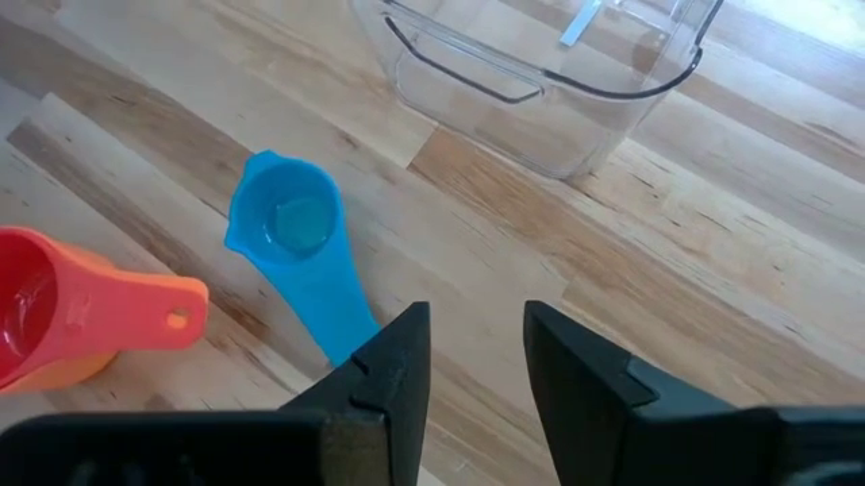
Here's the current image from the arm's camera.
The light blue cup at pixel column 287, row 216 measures 0.051 metres across.
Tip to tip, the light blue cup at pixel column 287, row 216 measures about 0.104 metres.
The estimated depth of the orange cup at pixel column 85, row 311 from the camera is 0.206 metres.
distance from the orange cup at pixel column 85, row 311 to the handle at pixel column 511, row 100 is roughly 0.222 metres
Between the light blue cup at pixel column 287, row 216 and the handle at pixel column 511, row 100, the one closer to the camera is the handle.
